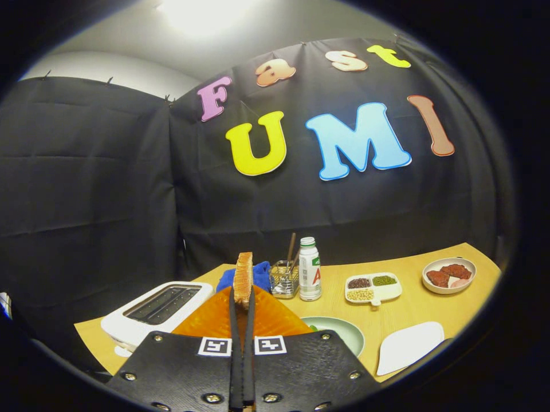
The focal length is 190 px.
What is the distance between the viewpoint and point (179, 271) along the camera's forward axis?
39.00 inches

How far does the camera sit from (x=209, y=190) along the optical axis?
2.979 ft

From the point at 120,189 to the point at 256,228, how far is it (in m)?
0.70

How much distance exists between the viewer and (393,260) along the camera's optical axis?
23.20 inches

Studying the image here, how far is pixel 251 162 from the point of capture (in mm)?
808

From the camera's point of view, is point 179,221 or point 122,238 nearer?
point 122,238

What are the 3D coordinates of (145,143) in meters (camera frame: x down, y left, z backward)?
(-0.426, 0.709, -0.823)

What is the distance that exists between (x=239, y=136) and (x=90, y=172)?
742 millimetres

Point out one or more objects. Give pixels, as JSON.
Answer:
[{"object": "wooden table", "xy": [410, 315]}, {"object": "bread slice", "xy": [243, 277]}]

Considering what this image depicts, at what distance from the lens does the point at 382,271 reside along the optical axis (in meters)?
0.53

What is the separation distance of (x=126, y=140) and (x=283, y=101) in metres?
0.82

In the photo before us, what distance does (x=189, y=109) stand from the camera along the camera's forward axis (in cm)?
93.5

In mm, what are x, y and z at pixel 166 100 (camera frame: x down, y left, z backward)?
(-872, 708, -946)

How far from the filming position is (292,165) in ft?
2.39

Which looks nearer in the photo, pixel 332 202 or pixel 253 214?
pixel 332 202

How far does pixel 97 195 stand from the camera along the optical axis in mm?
551

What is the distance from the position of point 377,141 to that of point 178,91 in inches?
60.15

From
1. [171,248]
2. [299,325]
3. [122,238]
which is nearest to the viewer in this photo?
[299,325]
